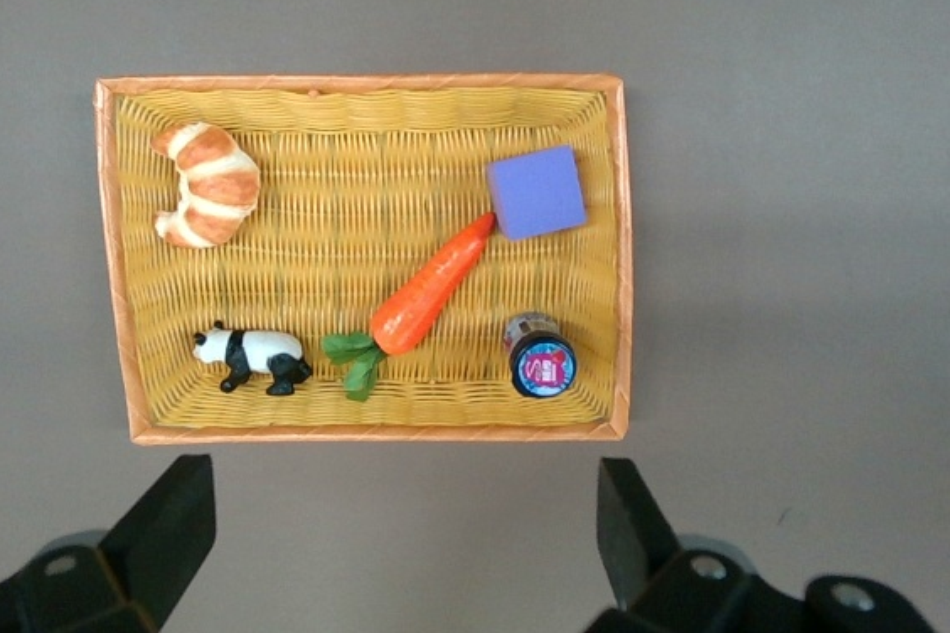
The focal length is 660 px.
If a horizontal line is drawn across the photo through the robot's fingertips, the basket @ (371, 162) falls above it.
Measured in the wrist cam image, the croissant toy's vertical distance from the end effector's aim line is 9.0 centimetres up.
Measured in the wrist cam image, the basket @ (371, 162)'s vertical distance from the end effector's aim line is 10.1 centimetres up.
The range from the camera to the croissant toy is 49.7 centimetres.
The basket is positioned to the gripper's left.
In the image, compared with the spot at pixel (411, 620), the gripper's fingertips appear higher.
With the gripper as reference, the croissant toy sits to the left.
